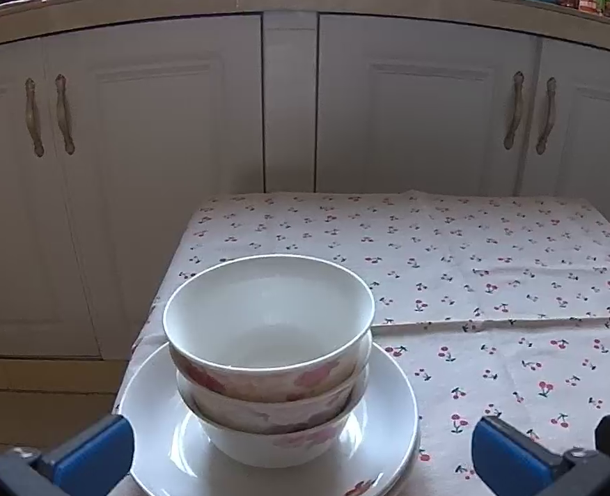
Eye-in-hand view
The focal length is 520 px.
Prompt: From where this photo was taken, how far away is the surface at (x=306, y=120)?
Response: The surface at (x=306, y=120) sits about 829 millimeters away.

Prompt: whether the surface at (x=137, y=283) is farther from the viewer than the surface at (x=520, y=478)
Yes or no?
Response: Yes.

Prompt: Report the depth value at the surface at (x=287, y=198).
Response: 664 millimeters from the camera.

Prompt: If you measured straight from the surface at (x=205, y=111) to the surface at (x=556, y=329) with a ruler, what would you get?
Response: Somewhere around 619 millimeters.

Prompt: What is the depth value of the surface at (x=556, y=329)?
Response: Its depth is about 423 millimeters.

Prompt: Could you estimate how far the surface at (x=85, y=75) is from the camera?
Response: It's about 764 millimeters away.

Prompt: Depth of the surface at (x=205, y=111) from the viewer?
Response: The camera is 812 millimeters from the surface at (x=205, y=111).

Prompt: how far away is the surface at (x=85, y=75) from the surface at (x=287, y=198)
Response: Straight line: 414 millimeters.

